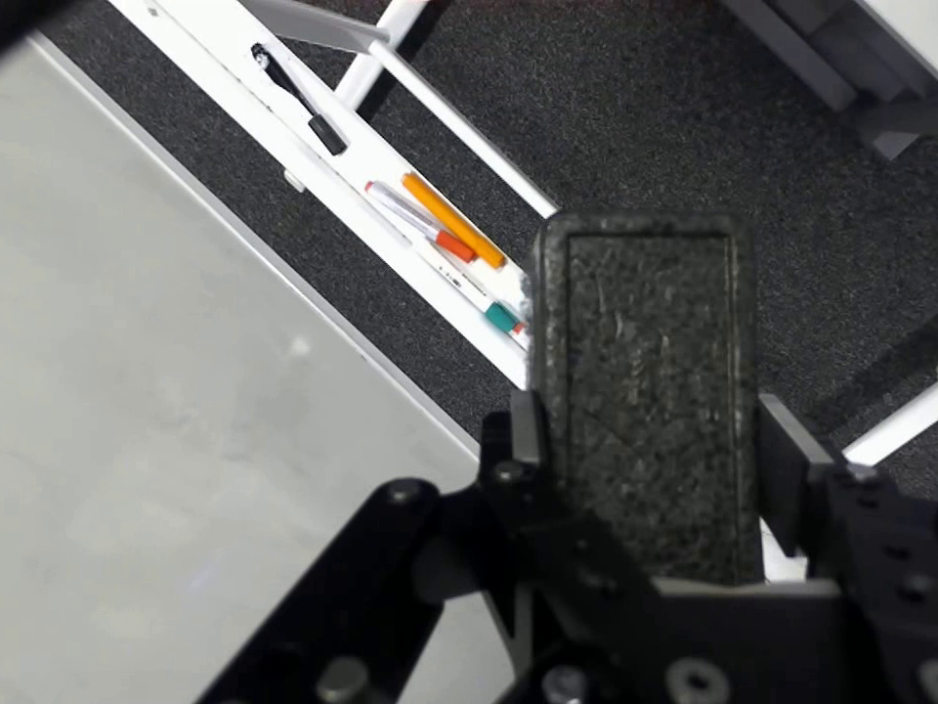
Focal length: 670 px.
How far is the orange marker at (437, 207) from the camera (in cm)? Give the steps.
Actual size ≈ 14.0 cm
Edge pixels: (403, 176), (502, 266)
Size in pixels = √((502 − 403)² + (266 − 176)²) = 134 px
Distance = focal length × actual size / size in pixels = 670 × 14.0 / 134 = 70.0 cm
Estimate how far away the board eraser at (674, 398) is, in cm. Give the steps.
Actual size ≈ 4.9 cm
Edge pixels: (544, 402), (755, 396)
Size in pixels = √((755 − 544)² + (402 − 396)²) = 211 px
Distance = focal length × actual size / size in pixels = 670 × 4.9 / 211 = 15.6 cm
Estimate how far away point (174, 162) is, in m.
0.534
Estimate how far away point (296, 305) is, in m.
0.509
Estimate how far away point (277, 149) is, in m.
0.720
